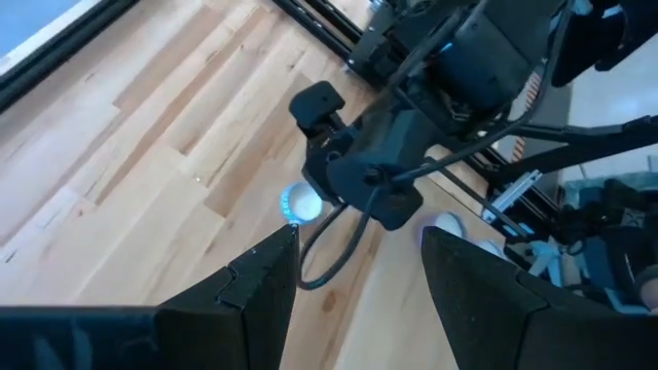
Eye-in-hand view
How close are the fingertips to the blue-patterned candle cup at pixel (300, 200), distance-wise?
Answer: about 39.5 centimetres
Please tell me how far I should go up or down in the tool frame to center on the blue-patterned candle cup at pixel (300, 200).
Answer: down by 13.4 centimetres
